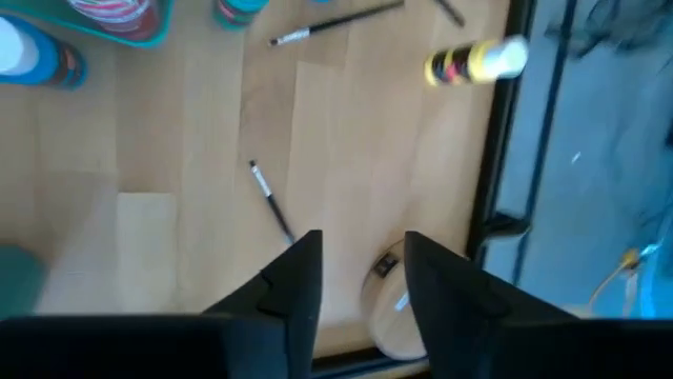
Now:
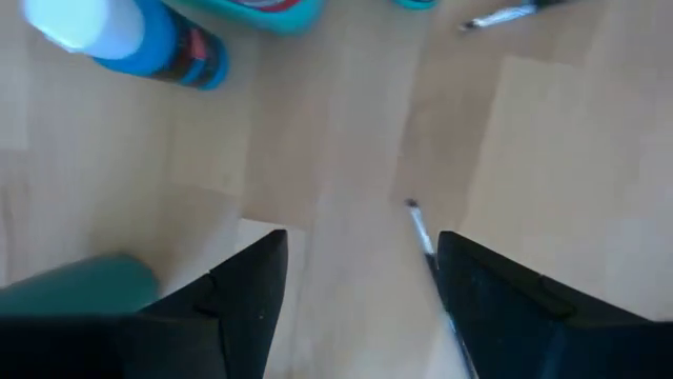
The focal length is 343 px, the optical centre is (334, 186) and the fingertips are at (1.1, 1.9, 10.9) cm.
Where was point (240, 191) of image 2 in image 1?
[114, 170]
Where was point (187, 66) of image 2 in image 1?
[64, 76]
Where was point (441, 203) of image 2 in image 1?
[272, 160]
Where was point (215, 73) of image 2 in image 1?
[80, 77]
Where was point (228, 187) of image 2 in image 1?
[103, 169]
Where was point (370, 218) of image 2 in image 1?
[224, 178]
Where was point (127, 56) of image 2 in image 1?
[27, 73]
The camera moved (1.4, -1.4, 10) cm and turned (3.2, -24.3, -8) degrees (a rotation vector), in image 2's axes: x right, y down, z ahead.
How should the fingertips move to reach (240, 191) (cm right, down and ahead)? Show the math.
Same point in image 1: (114, 170)
Lens distortion: small
Without the rotation = (114, 170) rotated by (-3.2, 24.3, 8) degrees = (286, 174)
Disparity in x = 286 − 240 = 46 px
Pixels from centre = 286 − 334 = -48 px
Depth = (focal length × move right − pixels from centre × move ahead) / disparity = (343 × 1.4 − (-48) × 10) / 46 = (480.2 − (-480)) / 46 = 960.2 / 46 = 20.9 cm
Right of the camera = (x − centre x) × depth / focal length = (240 − 334) × 20.9 / 343 = -5.7 cm
Down from the camera = (y − centre y) × depth / focal length = (191 − 186) × 20.9 / 343 = 0.3 cm
From the fingertips = (right, down, depth) − fingertips = (-5.7, 0.3, 20.9) − (1.1, 1.9, 10.9) = (-6.8, -1.6, 10.0) cm
If I closed now, would that point be between the fingertips? no
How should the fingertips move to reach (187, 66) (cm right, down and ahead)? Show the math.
Same point in image 1: (64, 76)
Lens distortion: small
Without the rotation = (64, 76) rotated by (-3.2, 24.3, 8) degrees = (263, 95)
Disparity in x = 263 − 187 = 76 px
Pixels from centre = 263 − 334 = -71 px
Depth = (focal length × move right − pixels from centre × move ahead) / disparity = (343 × 1.4 − (-71) × 10) / 76 = (480.2 − (-710)) / 76 = 1190.2 / 76 = 15.7 cm
Right of the camera = (x − centre x) × depth / focal length = (187 − 334) × 15.7 / 343 = -6.7 cm
Down from the camera = (y − centre y) × depth / focal length = (66 − 186) × 15.7 / 343 = -5.5 cm
From the fingertips = (right, down, depth) − fingertips = (-6.7, -5.5, 15.7) − (1.1, 1.9, 10.9) = (-7.8, -7.4, 4.8) cm
If I closed now, would that point be between the fingertips? no
